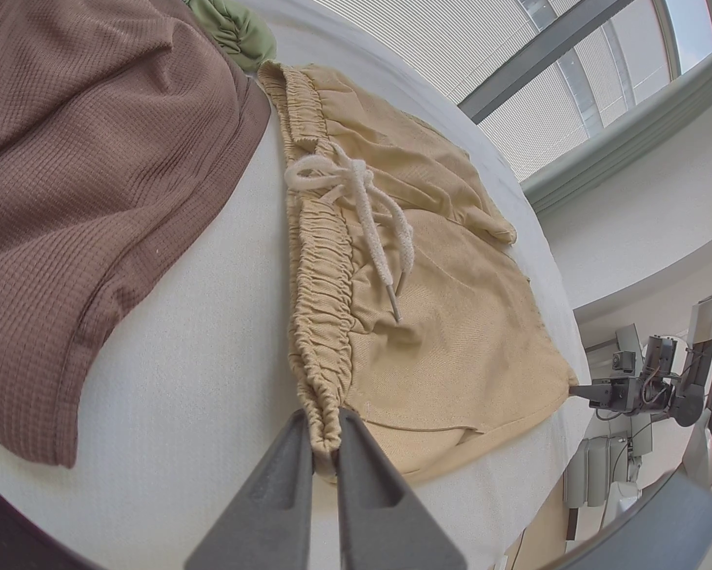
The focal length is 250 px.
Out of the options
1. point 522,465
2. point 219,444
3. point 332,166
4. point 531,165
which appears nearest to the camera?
point 219,444

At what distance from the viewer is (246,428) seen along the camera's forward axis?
0.311 ft

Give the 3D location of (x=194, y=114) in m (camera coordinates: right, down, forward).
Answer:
(-0.086, -0.096, 0.105)

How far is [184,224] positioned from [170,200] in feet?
0.04

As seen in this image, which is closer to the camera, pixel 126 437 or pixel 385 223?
pixel 126 437

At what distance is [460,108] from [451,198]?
141.5cm

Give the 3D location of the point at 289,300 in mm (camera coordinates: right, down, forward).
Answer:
(-36, 9, 134)

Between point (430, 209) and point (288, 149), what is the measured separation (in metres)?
0.14

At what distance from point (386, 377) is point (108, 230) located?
141 millimetres

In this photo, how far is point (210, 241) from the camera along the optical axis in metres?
0.12

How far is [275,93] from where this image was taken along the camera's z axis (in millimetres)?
189

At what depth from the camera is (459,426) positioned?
0.15 meters

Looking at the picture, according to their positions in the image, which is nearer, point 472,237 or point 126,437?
point 126,437

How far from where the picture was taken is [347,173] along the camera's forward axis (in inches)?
5.56

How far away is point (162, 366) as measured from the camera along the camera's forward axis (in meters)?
0.08

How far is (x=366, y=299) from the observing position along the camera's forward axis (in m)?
0.13

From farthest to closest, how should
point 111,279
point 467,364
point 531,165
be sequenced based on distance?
point 531,165 → point 467,364 → point 111,279

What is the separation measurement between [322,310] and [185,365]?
0.211 feet

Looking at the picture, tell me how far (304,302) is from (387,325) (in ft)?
0.16

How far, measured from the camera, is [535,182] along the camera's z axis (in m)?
1.51

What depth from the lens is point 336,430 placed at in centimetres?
7.0

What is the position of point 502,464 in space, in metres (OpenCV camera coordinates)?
(0.155, 0.180, 0.210)

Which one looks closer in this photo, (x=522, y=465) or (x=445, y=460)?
(x=445, y=460)
